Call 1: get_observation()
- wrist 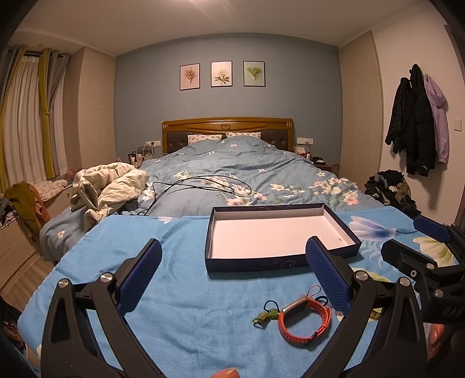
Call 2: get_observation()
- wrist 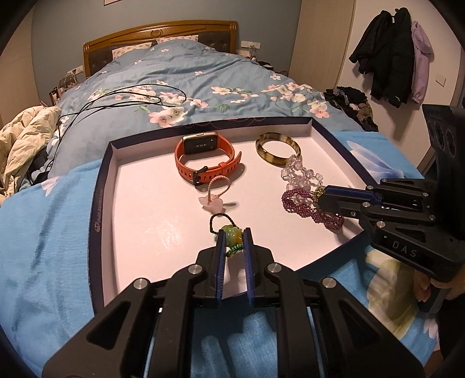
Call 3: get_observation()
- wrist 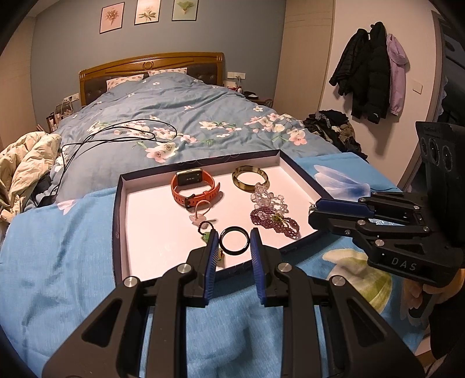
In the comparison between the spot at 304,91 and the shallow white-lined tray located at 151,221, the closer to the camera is the shallow white-lined tray located at 151,221.
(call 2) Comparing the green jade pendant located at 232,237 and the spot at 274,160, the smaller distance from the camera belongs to the green jade pendant located at 232,237.
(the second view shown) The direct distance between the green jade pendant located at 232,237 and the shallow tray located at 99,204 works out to 120mm.
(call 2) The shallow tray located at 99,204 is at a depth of 125mm.
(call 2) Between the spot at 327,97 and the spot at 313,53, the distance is 813mm.
